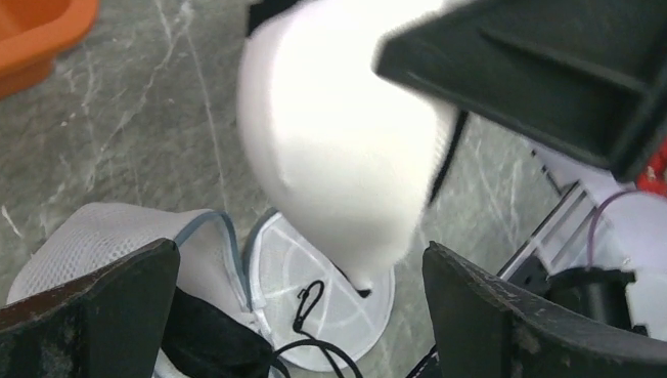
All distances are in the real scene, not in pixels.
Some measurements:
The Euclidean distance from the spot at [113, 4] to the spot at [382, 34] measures 36.5 centimetres.
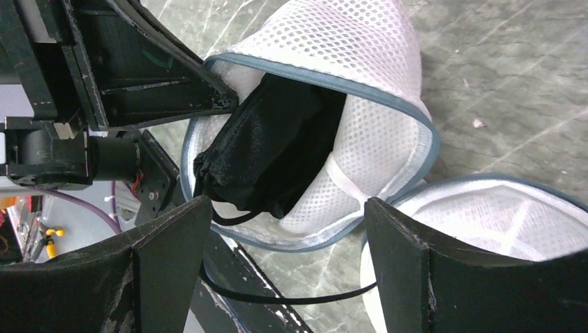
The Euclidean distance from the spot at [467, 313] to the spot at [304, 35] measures 13.4 centimetres.
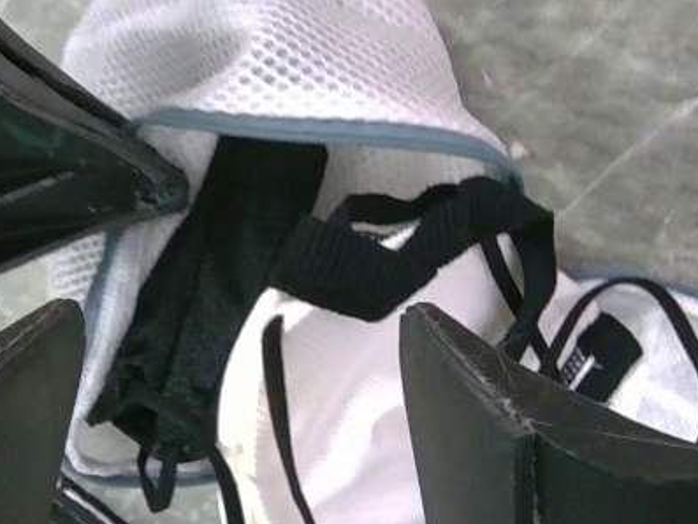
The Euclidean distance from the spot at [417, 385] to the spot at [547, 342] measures 15.7 centimetres.
